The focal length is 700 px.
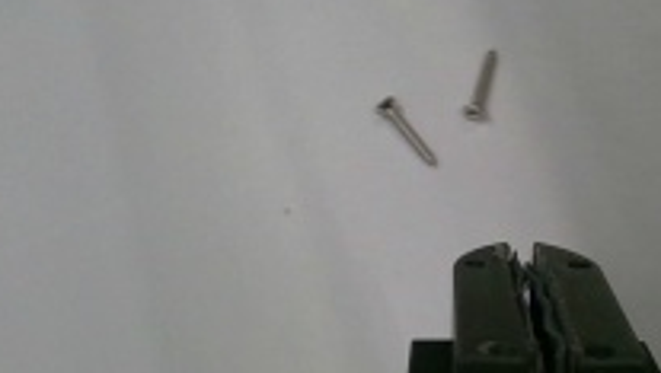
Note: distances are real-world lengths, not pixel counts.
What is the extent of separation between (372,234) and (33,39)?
5.48 inches

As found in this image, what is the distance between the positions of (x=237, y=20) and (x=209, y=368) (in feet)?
0.374

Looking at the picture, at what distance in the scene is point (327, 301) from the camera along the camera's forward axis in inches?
7.49

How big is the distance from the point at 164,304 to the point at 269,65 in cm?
8.1

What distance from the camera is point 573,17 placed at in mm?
209

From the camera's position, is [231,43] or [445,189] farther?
[231,43]

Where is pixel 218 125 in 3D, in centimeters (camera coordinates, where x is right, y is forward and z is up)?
(-3.3, 22.4, 1.8)

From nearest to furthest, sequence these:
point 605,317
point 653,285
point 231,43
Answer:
point 605,317, point 653,285, point 231,43

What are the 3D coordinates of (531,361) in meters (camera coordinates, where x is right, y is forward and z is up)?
(0.022, 0.072, -0.019)

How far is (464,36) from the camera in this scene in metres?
0.216

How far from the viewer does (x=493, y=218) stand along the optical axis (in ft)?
0.616

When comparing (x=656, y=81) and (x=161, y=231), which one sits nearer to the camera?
(x=656, y=81)

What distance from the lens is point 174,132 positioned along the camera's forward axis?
226 mm

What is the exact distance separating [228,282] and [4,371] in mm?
66

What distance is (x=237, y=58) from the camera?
233 mm

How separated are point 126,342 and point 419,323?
0.082 m

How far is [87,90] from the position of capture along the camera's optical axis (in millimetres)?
241

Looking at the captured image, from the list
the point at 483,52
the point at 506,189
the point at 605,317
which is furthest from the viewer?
the point at 483,52

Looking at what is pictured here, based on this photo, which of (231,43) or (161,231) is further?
(231,43)

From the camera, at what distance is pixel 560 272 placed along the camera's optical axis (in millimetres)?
92

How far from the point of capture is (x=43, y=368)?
203 mm

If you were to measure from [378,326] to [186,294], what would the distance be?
0.183 ft

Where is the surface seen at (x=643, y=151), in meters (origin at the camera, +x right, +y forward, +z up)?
(0.087, 0.184, 0.010)
